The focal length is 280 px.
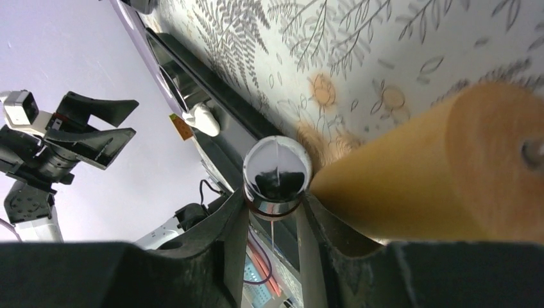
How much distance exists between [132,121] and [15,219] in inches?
17.69

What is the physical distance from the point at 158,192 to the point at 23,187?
1.624 ft

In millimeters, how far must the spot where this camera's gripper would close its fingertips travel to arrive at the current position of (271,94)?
84

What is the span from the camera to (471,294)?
1.18 inches

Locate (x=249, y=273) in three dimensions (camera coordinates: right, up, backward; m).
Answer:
(-0.091, -0.426, -1.018)

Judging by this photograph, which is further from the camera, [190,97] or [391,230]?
[190,97]

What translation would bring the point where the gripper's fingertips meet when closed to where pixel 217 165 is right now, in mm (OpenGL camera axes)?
(-99, 4, -340)

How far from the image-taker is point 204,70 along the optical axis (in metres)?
0.291

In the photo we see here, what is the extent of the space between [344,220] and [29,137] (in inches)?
22.84

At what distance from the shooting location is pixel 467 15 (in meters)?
0.074

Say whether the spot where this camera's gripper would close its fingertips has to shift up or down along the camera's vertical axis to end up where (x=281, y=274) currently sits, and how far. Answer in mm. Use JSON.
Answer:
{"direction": "down", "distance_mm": 293}

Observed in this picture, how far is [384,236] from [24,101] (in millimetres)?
544

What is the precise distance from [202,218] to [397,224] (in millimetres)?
661

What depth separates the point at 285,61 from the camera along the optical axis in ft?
0.535

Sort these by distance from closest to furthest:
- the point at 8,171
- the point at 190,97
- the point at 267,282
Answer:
the point at 190,97 → the point at 8,171 → the point at 267,282

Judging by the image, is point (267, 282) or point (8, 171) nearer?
point (8, 171)

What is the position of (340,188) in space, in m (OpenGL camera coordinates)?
(0.028, -0.013, -0.117)

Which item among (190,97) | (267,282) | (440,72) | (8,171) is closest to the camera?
(440,72)

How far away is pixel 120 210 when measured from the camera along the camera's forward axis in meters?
0.923

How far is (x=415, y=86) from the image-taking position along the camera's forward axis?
0.099 metres

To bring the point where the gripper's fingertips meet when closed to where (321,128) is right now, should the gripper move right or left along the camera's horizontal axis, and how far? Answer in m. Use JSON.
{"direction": "right", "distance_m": 0.030}

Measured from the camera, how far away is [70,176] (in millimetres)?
546

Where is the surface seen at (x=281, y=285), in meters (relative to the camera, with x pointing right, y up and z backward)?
(0.023, -0.409, -0.883)

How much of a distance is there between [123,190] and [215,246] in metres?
0.976

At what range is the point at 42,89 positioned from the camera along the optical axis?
2.484ft

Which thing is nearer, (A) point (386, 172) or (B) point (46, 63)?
(A) point (386, 172)

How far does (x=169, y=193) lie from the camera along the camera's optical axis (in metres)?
0.990
